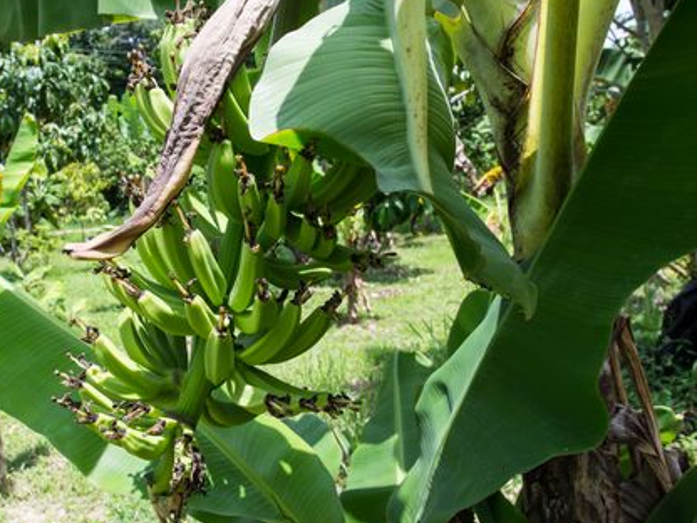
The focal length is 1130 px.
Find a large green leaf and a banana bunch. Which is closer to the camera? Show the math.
Large green leaf: at (374, 123), depth ~ 153.3 cm
Banana bunch: at (213, 289), depth ~ 179.2 cm
Compare the depths: 153.3 < 179.2
Closer: large green leaf
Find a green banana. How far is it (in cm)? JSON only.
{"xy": [124, 369], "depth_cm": 188.1}
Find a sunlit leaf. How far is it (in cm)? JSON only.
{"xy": [10, 354], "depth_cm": 225.4}
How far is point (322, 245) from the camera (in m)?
1.754
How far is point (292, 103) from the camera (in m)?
1.531
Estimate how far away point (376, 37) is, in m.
1.634
